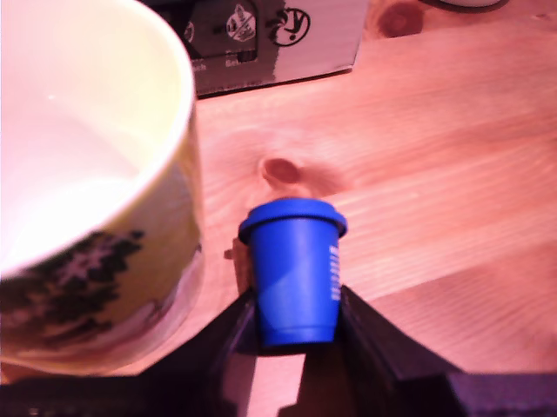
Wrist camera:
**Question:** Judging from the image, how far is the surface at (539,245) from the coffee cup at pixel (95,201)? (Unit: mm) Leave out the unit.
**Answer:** 170

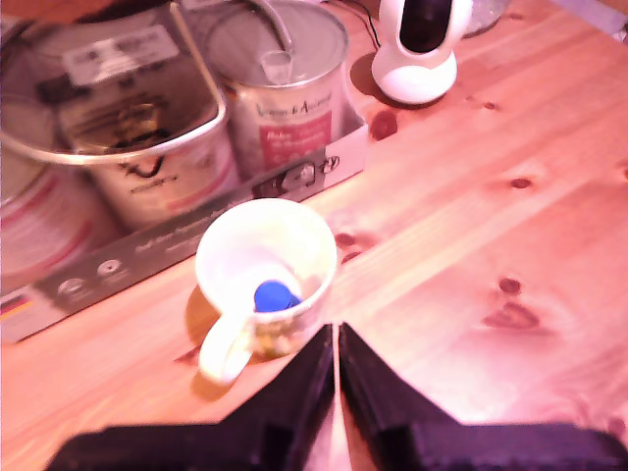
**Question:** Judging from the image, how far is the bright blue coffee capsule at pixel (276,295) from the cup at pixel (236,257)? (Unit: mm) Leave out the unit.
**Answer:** 43

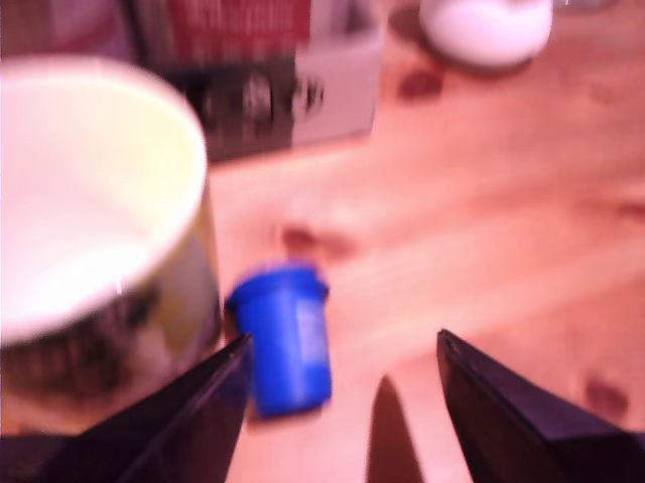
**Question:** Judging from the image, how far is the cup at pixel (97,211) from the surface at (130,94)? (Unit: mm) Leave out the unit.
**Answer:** 52

